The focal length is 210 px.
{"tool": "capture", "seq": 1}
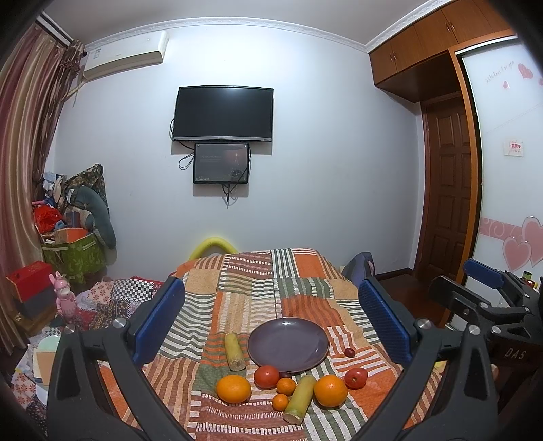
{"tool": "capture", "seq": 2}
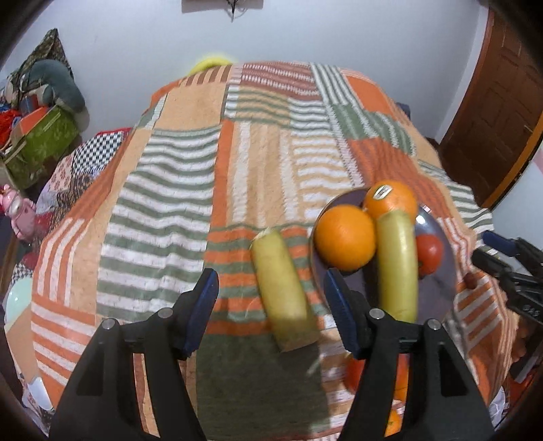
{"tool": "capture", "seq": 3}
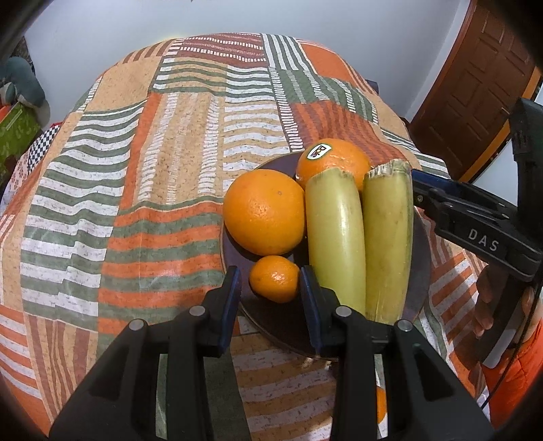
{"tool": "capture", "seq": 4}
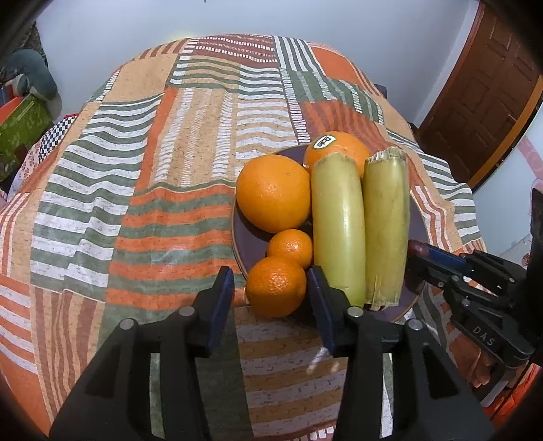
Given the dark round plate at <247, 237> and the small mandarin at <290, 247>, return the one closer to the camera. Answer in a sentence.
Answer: In the comparison between the dark round plate at <247, 237> and the small mandarin at <290, 247>, the closer to the camera is the small mandarin.
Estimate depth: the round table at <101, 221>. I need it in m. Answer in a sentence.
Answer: The distance from the camera to the round table at <101, 221> is 0.15 m.
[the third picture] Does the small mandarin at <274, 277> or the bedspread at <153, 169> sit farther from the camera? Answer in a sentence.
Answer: Of the small mandarin at <274, 277> and the bedspread at <153, 169>, the more distant from the viewpoint is the bedspread.
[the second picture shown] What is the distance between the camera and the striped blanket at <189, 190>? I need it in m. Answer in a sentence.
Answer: The distance between the lens and the striped blanket at <189, 190> is 0.25 m.
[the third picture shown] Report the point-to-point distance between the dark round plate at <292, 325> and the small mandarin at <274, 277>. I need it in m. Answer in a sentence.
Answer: The 3D distance between the dark round plate at <292, 325> and the small mandarin at <274, 277> comes to 0.04 m.
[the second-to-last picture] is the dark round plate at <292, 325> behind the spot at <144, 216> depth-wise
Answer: no
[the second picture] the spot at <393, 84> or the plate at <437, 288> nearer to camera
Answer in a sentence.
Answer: Depth-wise, of the spot at <393, 84> and the plate at <437, 288>, the nearer is the plate at <437, 288>.
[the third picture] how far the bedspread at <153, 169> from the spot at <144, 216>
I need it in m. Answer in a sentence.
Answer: The segment joining the bedspread at <153, 169> and the spot at <144, 216> has a length of 0.05 m.
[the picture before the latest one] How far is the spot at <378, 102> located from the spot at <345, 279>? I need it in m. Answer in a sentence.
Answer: The Euclidean distance from the spot at <378, 102> to the spot at <345, 279> measures 0.45 m.
